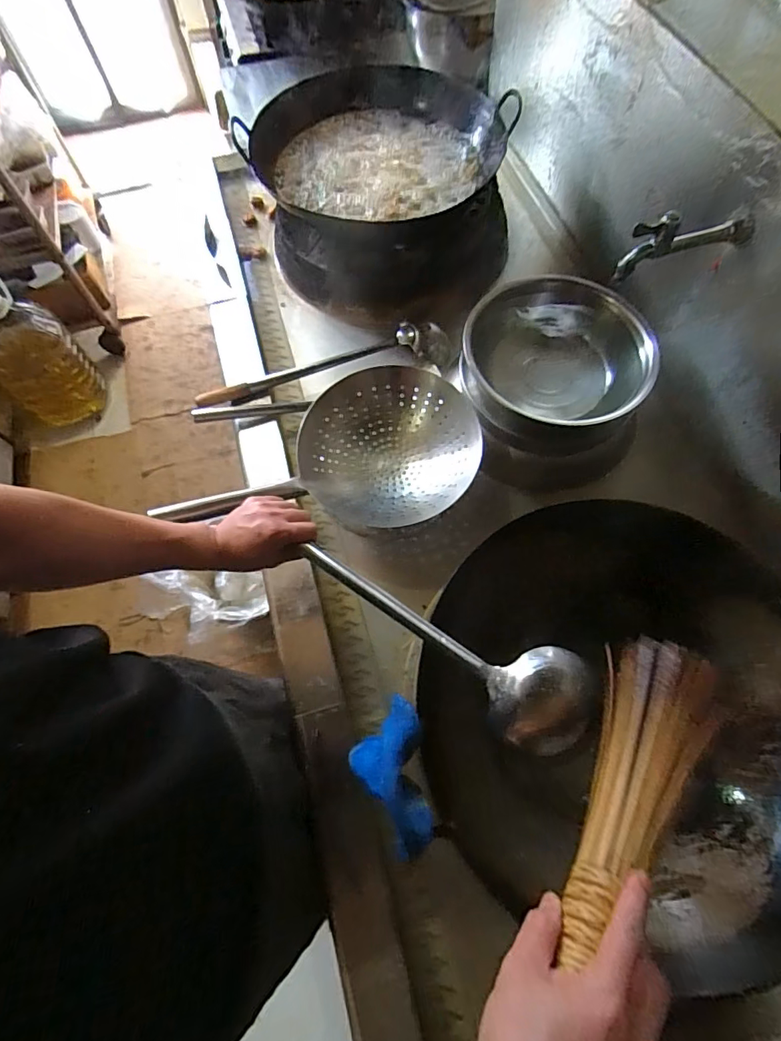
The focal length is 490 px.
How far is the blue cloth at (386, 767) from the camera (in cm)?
51.1
